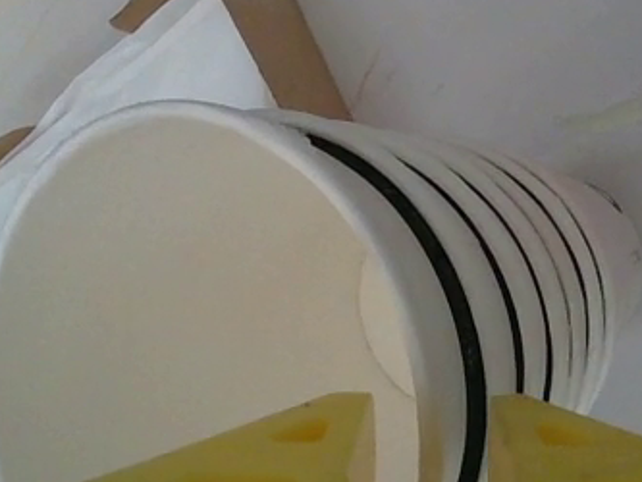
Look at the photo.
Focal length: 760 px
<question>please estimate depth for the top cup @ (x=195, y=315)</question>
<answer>16.1 cm.</answer>
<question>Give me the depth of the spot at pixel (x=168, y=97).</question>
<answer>34.5 cm.</answer>
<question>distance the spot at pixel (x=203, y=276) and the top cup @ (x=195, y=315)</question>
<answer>0.8 cm.</answer>
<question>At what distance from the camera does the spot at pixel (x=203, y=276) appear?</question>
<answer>15.8 cm.</answer>
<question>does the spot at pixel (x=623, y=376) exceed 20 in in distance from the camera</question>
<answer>No.</answer>
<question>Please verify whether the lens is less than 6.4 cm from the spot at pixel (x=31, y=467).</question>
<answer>No.</answer>
